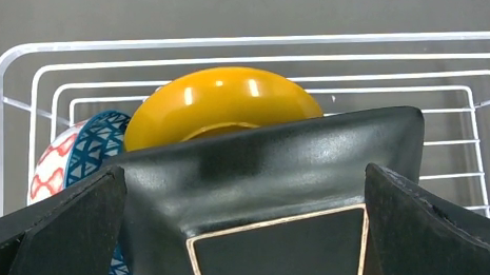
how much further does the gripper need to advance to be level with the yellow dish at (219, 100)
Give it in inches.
Around 4 inches forward.
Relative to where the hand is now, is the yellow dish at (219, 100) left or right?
Left, I think.
